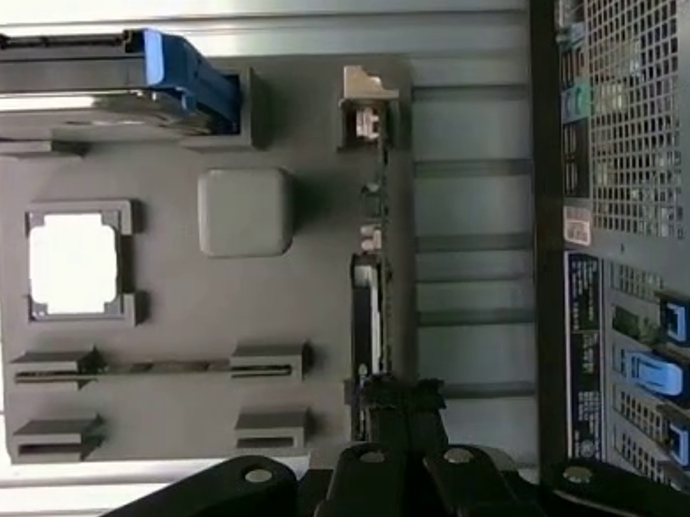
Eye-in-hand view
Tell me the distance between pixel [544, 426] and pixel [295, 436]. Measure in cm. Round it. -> 13 centimeters
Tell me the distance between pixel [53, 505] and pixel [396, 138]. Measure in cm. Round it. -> 27 centimeters
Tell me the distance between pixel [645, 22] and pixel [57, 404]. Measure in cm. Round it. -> 33 centimeters
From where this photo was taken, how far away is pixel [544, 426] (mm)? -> 363 millimeters
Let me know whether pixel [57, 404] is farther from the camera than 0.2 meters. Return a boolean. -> true
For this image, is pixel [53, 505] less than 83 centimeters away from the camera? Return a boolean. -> true
